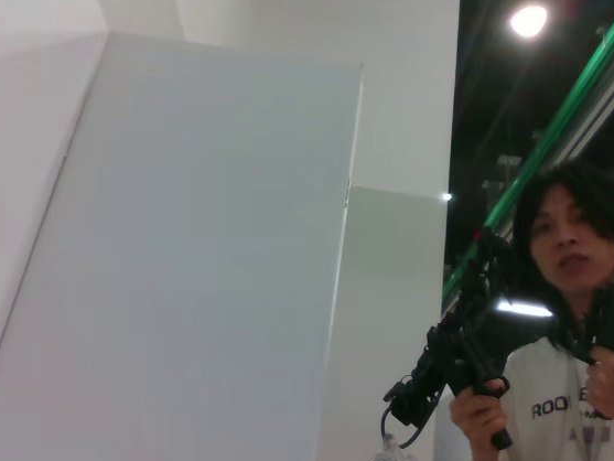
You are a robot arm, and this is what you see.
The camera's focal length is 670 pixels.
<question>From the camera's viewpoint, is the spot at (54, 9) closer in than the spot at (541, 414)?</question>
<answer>yes</answer>
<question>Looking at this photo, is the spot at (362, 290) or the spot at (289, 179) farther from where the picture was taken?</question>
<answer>the spot at (362, 290)</answer>
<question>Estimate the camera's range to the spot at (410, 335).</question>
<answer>191.3 centimetres</answer>
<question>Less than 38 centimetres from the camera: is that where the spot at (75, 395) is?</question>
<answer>no</answer>
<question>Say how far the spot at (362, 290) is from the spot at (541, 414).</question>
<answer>92.3 centimetres</answer>
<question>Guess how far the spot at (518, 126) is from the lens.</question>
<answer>482.4 centimetres</answer>
